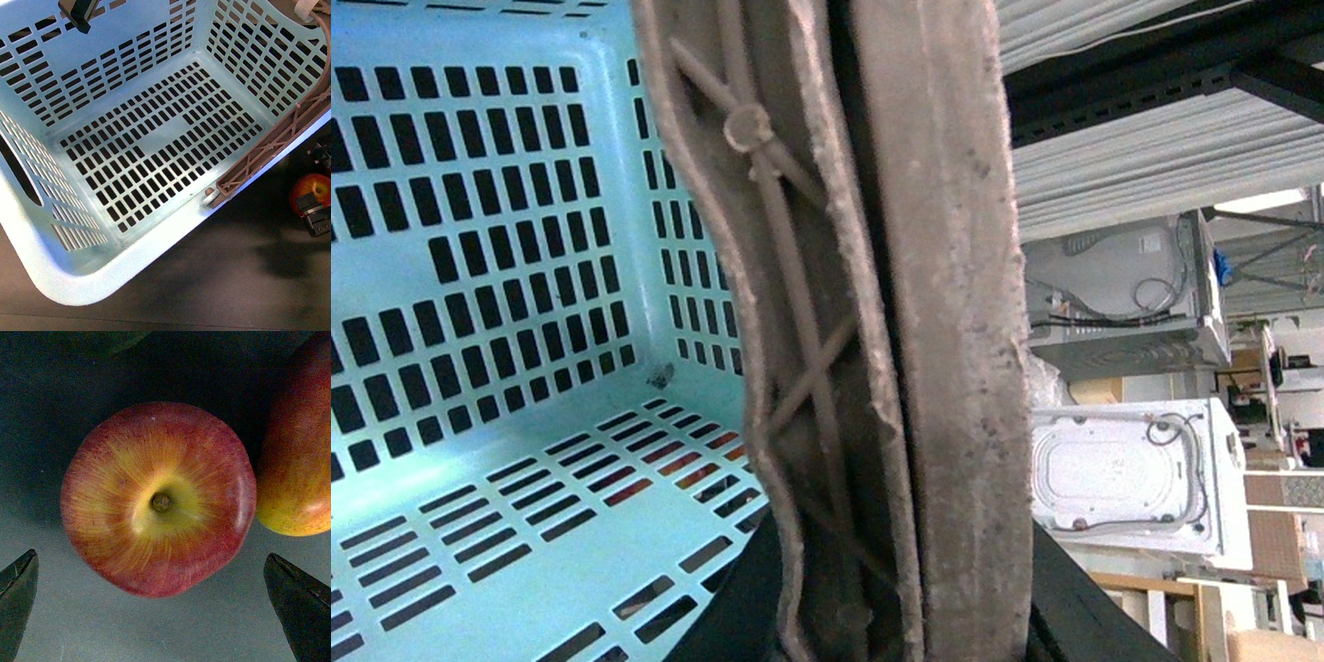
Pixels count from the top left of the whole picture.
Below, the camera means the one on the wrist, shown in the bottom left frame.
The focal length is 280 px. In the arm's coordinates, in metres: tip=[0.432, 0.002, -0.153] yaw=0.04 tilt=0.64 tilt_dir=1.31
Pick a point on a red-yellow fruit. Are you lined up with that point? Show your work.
Red-yellow fruit: at (308, 448)
Spot straight below the gripper: (150, 561)
Offset right in the picture ≈ 0.076 m
Offset up in the picture ≈ 0.049 m
Picture right, in the arm's axes = (cos(yaw), sin(yaw)) = (cos(0.04), sin(0.04)) = (0.999, 0.040)
Picture up, in the arm's axes = (-sin(yaw), cos(yaw)) = (-0.040, 0.999)
Move = offset right × picture right + offset up × picture up = 0.076 × (0.999, 0.040) + 0.049 × (-0.040, 0.999) = (0.074, 0.052) m
New position = tip + move = (0.432, 0.002) + (0.074, 0.052) = (0.506, 0.054) m
Distance to move = √(0.074² + 0.052²) = 0.090 m
Lined up (within 0.02 m)? 0.090 ≥ 0.02, so no
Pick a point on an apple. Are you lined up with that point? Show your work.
Apple: at (159, 500)
Spot straight below the gripper: (150, 561)
Offset right in the picture ≈ 0.001 m
Offset up in the picture ≈ 0.022 m
Picture right, in the arm's axes = (cos(yaw), sin(yaw)) = (cos(0.04), sin(0.04)) = (0.999, 0.040)
Picture up, in the arm's axes = (-sin(yaw), cos(yaw)) = (-0.040, 0.999)
Move = offset right × picture right + offset up × picture up = 0.001 × (0.999, 0.040) + 0.022 × (-0.040, 0.999) = (0.000, 0.022) m
New position = tip + move = (0.432, 0.002) + (0.000, 0.022) = (0.432, 0.024) m
Distance to move = √(0.000² + 0.022²) = 0.022 m
Lined up (within 0.02 m)? 0.022 ≥ 0.02, so no
